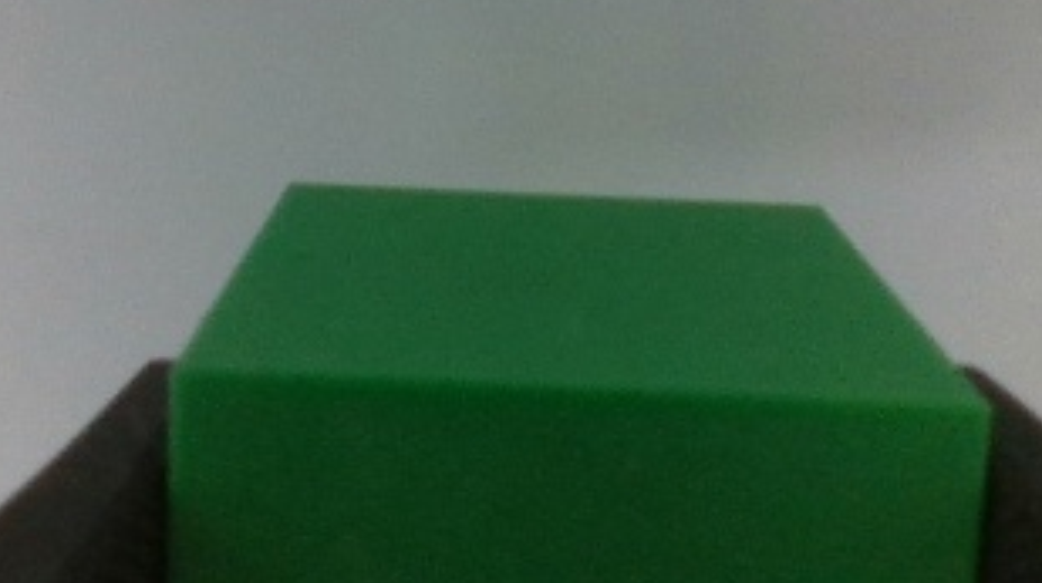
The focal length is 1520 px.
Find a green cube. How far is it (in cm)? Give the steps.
Pixel: (578, 426)
Opposite edges: (170, 431), (986, 431)
Size in pixels = 986 − 170 = 816 px
Physical size ≈ 5.3 cm
Distance from the camera = focal length × physical size / size in pixels = 1520 × 5.3 / 816 = 9.9 cm
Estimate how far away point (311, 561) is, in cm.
9.7
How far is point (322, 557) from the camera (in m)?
0.097
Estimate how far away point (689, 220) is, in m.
0.142
